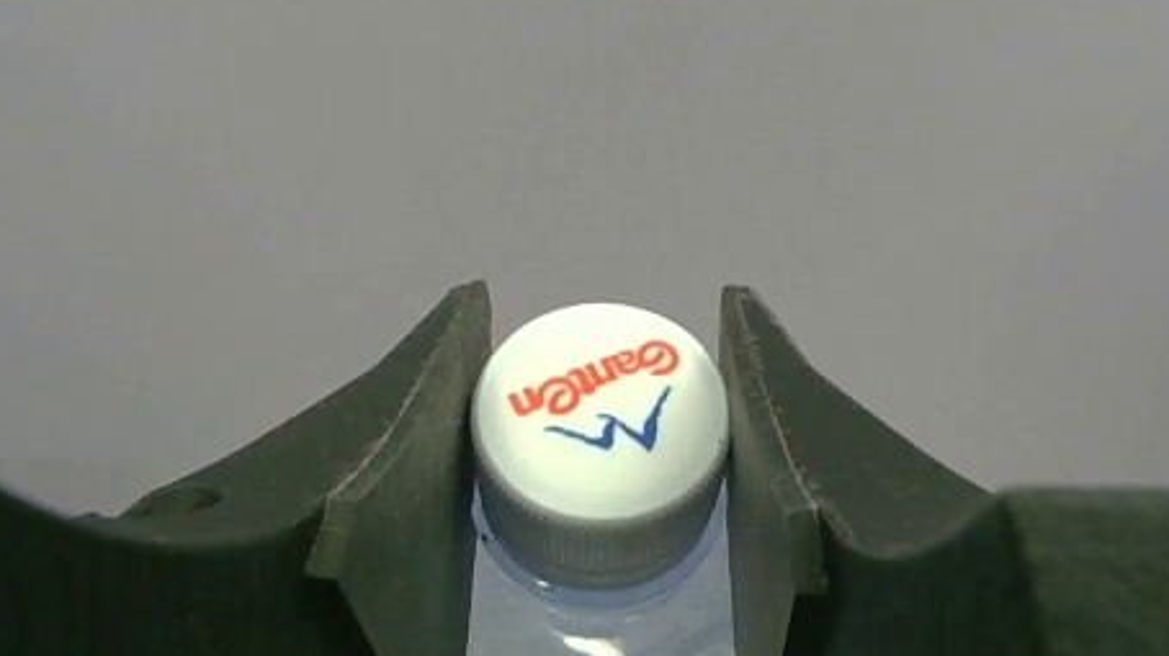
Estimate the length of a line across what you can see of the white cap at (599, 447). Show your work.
True span ≈ 3.2 cm
Opposite edges: (599, 304), (599, 585)
Apparent span = 585 - 304 = 281 px
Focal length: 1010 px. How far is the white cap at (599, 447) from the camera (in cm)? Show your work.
Depth = focal length · true span / apparent span = 1010 · 3.2 / 281 = 11.5 cm
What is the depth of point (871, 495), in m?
0.075
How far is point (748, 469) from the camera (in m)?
0.099
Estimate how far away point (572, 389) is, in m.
0.118
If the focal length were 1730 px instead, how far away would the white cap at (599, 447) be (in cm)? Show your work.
Depth = focal length · true span / apparent span = 1730 · 3.2 / 281 = 19.7 cm
